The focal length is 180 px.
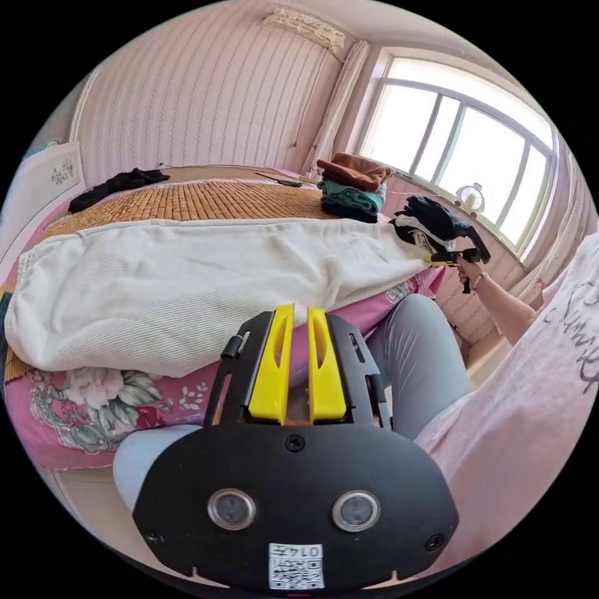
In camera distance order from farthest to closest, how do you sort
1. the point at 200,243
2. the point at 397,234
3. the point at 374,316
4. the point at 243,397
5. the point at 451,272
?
1. the point at 451,272
2. the point at 397,234
3. the point at 374,316
4. the point at 200,243
5. the point at 243,397

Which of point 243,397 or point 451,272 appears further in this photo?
point 451,272

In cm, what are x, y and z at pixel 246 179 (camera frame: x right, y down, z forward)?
(-36.8, -83.8, 95.6)

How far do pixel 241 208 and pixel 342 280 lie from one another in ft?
1.520

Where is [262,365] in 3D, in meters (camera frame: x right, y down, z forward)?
(-0.018, 0.028, 0.078)

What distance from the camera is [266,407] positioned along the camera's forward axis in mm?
61

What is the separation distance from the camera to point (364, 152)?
1647 millimetres

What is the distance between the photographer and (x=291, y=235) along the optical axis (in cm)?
37.9

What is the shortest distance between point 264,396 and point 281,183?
1317 millimetres

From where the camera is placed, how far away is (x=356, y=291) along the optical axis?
0.326 meters

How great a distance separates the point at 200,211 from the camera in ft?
1.484

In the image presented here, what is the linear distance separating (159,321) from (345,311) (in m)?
0.289

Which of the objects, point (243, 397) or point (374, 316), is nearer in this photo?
point (243, 397)

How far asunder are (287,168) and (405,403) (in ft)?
8.687

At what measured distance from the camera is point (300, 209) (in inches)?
25.77

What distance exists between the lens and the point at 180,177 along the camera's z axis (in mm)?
815

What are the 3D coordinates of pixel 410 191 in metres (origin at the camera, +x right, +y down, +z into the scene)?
(1.066, -1.111, 1.305)

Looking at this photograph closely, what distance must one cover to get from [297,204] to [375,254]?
462 millimetres

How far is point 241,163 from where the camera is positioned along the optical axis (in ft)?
5.256

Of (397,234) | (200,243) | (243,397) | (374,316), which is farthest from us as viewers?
(397,234)

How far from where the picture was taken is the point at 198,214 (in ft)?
1.427

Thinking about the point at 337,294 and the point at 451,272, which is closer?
the point at 337,294

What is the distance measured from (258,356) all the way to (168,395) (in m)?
0.171
